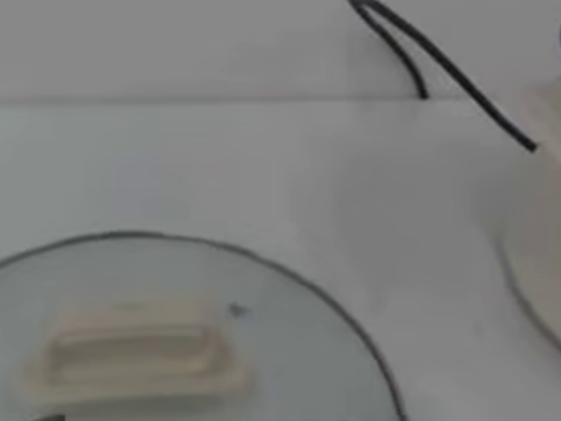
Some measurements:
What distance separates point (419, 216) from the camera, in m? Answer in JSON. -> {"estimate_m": 0.500}
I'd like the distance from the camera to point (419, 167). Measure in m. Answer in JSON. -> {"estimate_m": 0.558}
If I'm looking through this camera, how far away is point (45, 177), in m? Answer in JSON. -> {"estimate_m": 0.479}
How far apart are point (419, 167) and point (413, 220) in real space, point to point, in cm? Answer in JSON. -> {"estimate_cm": 7.5}
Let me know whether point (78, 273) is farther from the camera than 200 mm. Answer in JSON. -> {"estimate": true}
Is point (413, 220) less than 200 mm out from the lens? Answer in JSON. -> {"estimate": false}
